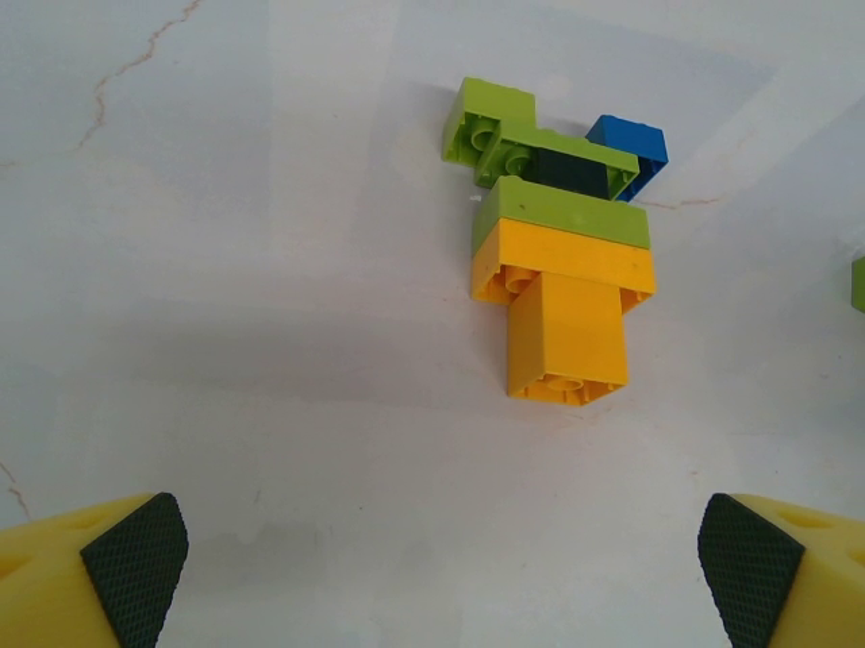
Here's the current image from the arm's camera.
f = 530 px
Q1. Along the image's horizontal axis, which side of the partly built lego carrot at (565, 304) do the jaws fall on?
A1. left

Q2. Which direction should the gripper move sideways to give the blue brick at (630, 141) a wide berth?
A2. left

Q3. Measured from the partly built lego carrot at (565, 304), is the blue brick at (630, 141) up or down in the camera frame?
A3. up

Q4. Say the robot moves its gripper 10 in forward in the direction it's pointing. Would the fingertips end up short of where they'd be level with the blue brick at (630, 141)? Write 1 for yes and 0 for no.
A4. 0

